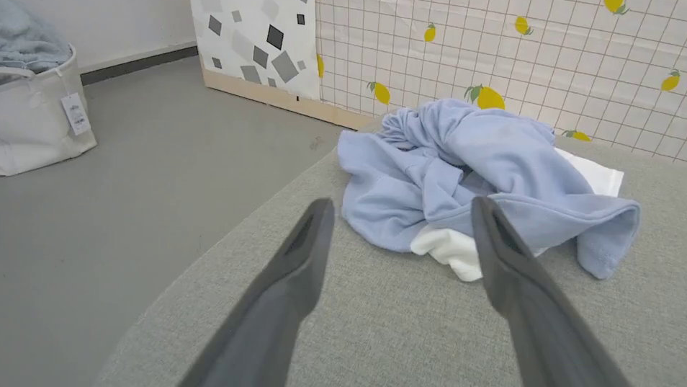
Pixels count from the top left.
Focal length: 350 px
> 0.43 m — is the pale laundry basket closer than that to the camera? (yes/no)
No
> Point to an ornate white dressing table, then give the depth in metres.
I'd need a view that shows the ornate white dressing table, and this one doesn't.
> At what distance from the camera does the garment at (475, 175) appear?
0.258 m
